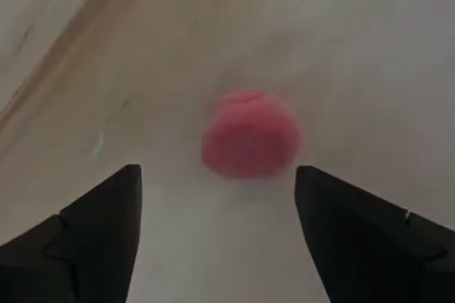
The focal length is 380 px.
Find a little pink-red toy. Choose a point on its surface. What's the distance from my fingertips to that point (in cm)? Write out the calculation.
Where the fingertips would meet: at (220, 186), depth ≈ 11.0 cm
Little pink-red toy: at (254, 137), depth ≈ 11.7 cm
Forward = object depth - fingertip depth = 11.7 - 11.0 = 0.7 cm
Right of the fingertips ≈ 1.1 cm
Down from the fingertips ≈ -1.4 cm
Total distance = √(forward² + right² + down²) = √(0.7² + 1.1² + (-1.4)²) = 1.9 cm
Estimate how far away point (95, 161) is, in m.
0.14
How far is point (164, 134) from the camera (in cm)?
13.6
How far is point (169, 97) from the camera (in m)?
0.13
